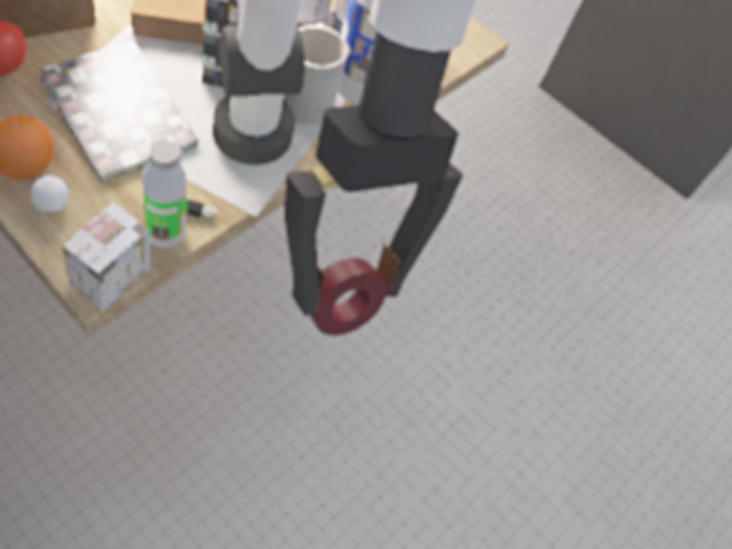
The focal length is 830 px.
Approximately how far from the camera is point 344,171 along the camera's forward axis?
20.59 inches

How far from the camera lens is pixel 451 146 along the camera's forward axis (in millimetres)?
549

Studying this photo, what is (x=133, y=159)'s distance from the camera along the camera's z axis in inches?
37.28

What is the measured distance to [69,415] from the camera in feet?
5.216

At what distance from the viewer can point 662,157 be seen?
2.171 m

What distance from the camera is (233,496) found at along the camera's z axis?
1.577 m

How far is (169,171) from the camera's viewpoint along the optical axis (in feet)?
2.666

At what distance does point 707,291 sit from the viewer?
205.5 cm
